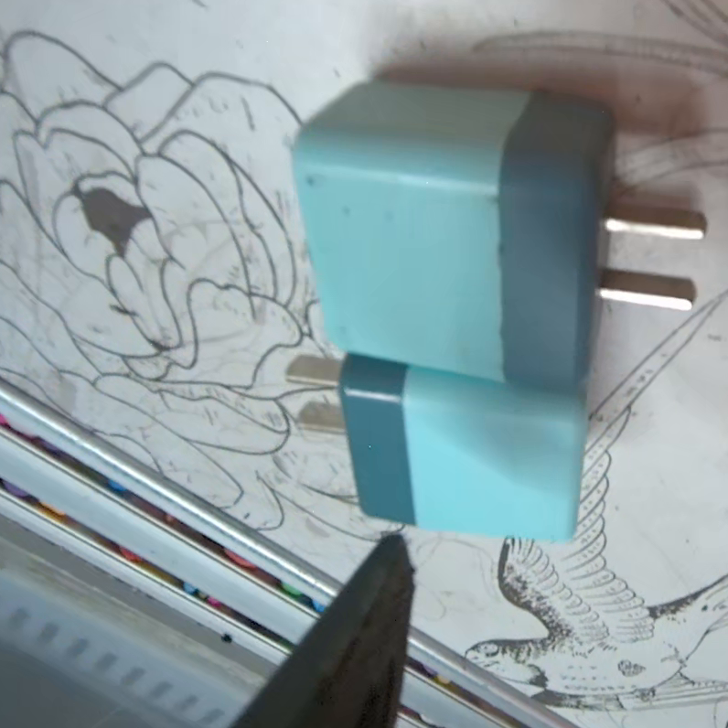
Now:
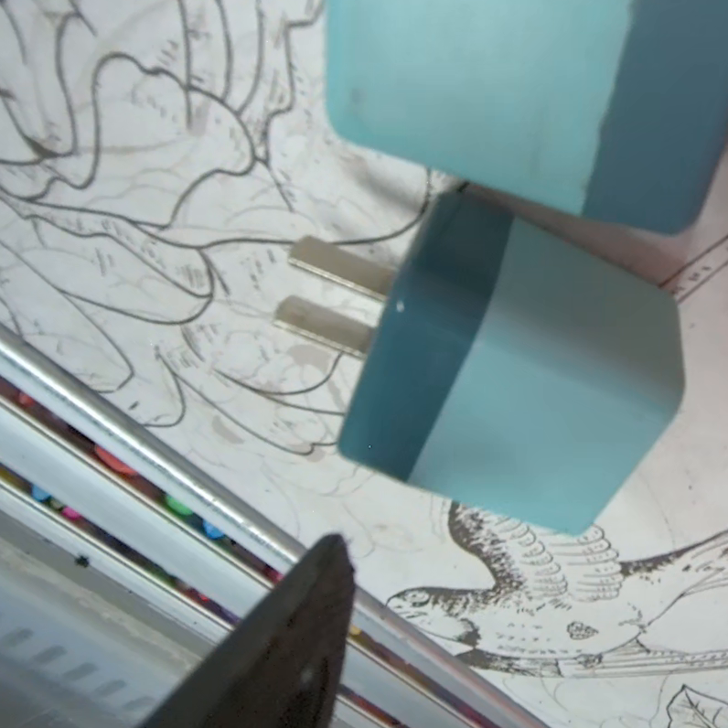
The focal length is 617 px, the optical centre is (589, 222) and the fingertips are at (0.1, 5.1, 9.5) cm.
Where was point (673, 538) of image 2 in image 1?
[685, 583]
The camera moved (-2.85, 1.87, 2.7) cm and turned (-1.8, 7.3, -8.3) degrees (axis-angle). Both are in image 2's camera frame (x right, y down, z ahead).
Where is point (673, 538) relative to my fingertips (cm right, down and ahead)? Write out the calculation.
Match in image 1: (685, 583)
Lens distortion: small
Corrected for the turn = (685, 583) rotated by (1.8, -7.3, 8.3) degrees = (555, 560)
Parallax in x = 555 - 673 = -118 px
Pixels from centre = 555 - 589 = -34 px
Depth = (focal length * move right - pixels from centre * move ahead) / parallax = (617 * (-2.85) - (-34) * 2.7) / (-118) = (-1758.45 - (-91.8)) / (-118) = -1666.65 / (-118) = 14.1 cm
Right of the camera ~ 1.9 cm
Down from the camera ~ 6.8 cm
From the fingertips = (right, down, depth) - fingertips = (1.9, 6.8, 14.1) - (0.1, 5.1, 9.5) = (1.8, 1.7, 4.6) cm
Is that point where the fingertips would close? no
